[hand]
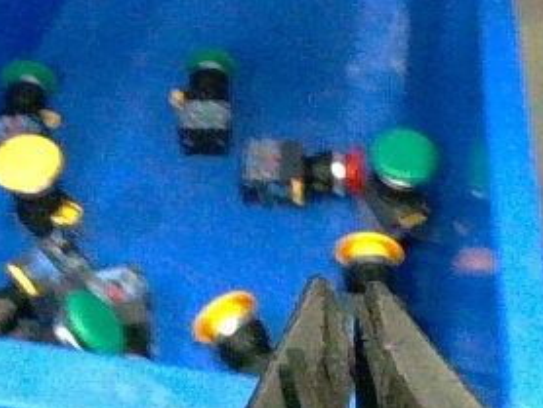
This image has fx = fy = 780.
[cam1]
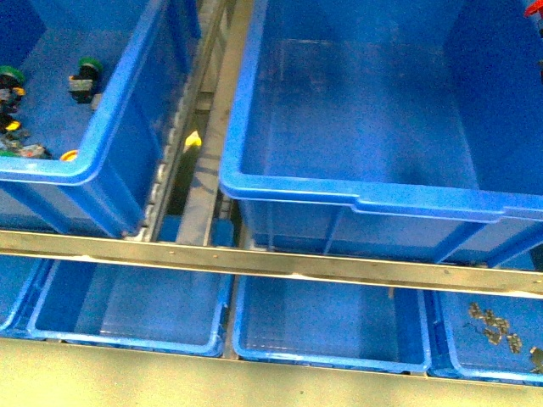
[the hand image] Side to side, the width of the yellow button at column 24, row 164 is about 42 millimetres.
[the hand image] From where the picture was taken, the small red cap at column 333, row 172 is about 491 millimetres away.
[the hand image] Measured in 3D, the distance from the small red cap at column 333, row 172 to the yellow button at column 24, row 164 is 188 millimetres.
